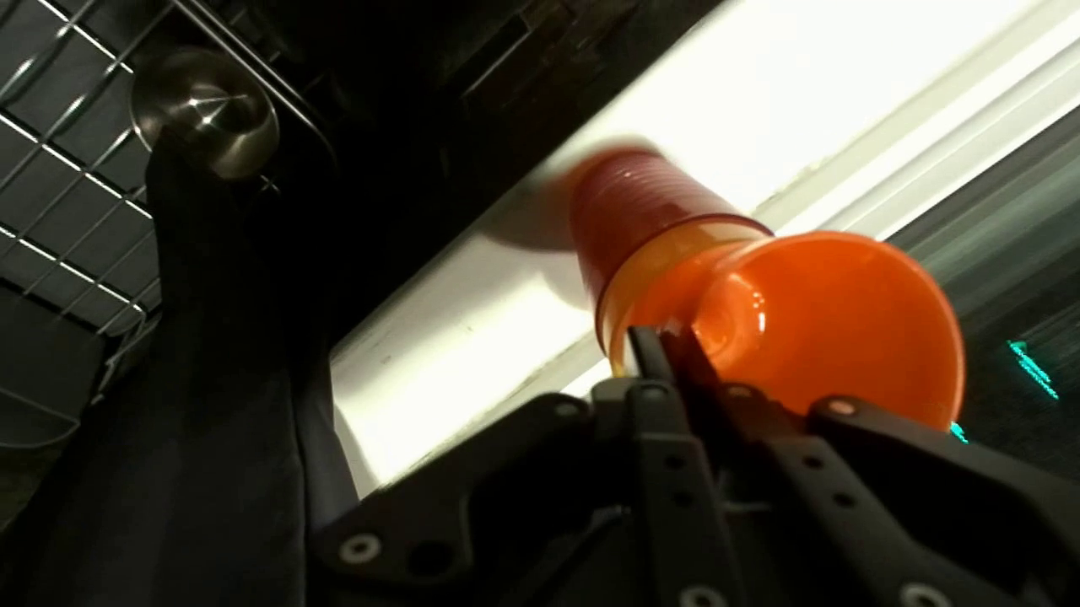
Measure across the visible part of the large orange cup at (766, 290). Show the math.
Actual span ≈ 13.6 cm
Opposite edges: (577, 250), (958, 332)
Span in the image = √((958 − 577)² + (332 − 250)²) = 390 px
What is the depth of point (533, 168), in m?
0.298
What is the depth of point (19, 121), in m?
0.441
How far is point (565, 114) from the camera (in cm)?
34.5
